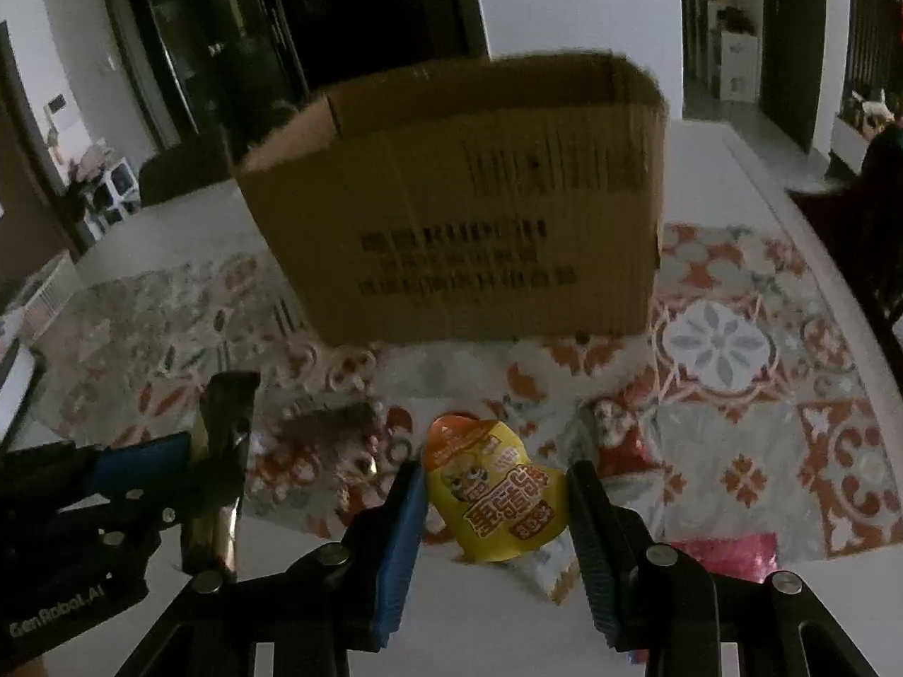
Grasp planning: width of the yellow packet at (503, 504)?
29 mm wide.
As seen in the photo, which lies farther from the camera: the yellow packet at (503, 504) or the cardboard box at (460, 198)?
That's the cardboard box.
